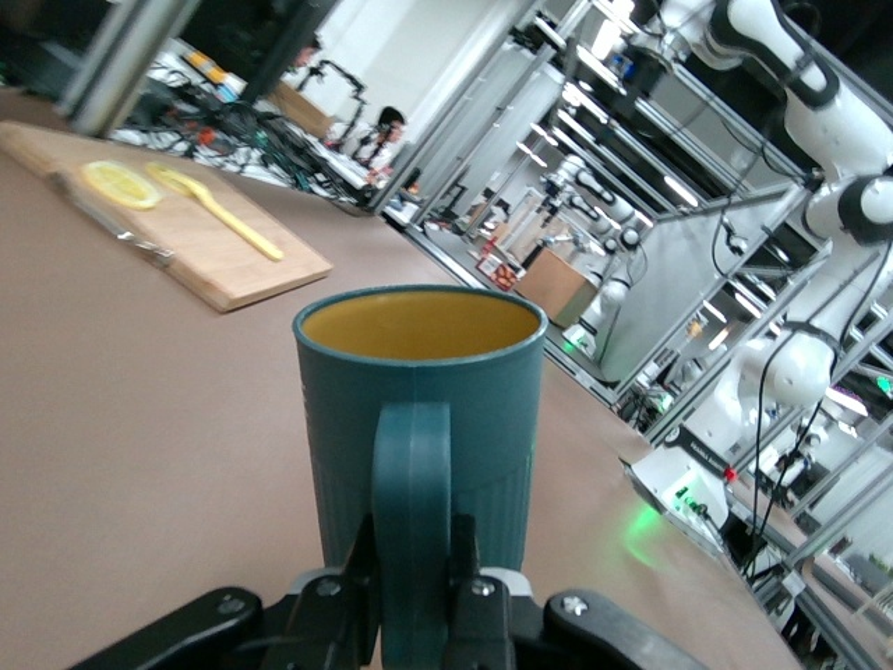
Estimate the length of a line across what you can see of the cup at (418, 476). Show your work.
Actual size: about 6.8 cm
Opposite edges: (314, 479), (530, 473)
Size in the image = sqrt((530 - 314)^2 + (479 - 473)^2) = 216 px
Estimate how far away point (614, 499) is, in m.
0.871
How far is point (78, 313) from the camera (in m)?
0.335
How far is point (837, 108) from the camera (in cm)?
90.7
